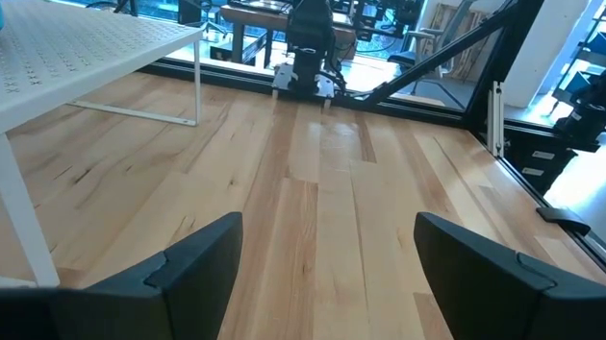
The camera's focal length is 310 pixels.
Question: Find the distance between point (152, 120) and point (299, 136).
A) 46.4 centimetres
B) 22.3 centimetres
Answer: B

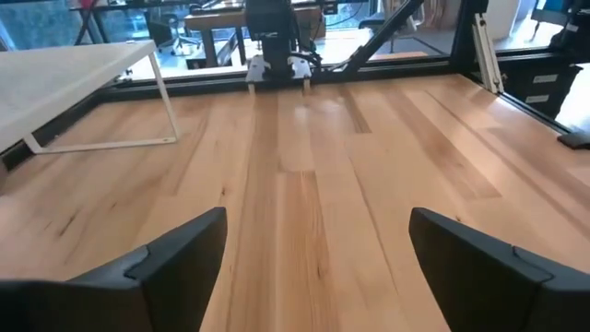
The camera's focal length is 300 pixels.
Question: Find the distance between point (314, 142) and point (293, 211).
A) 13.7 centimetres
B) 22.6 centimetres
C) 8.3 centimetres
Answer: A

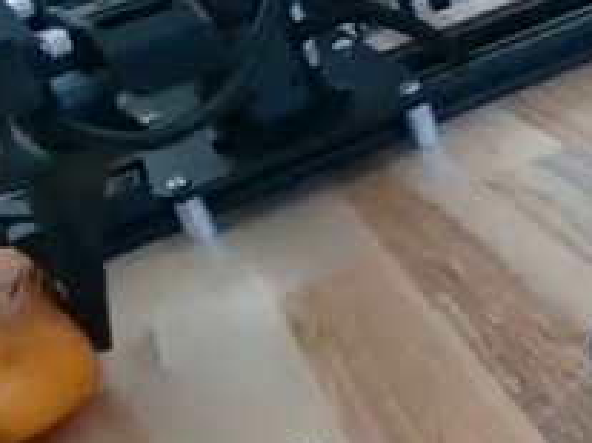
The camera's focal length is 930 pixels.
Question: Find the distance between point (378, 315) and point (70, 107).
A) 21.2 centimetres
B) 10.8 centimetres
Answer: B

